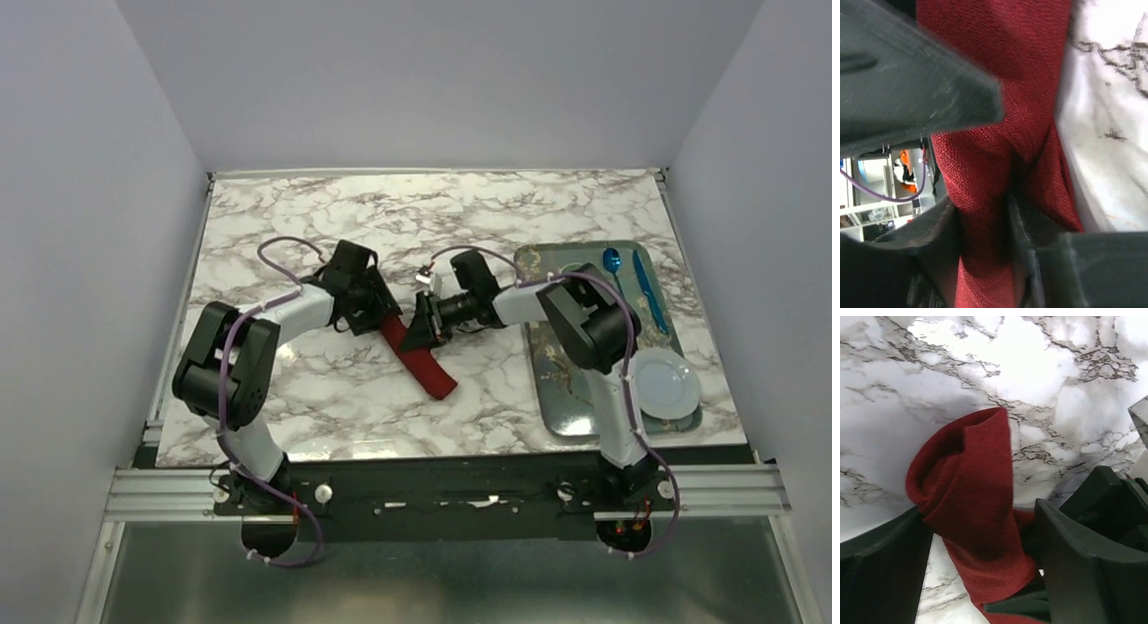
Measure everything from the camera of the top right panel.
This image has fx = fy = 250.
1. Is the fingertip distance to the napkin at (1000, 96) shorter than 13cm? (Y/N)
Y
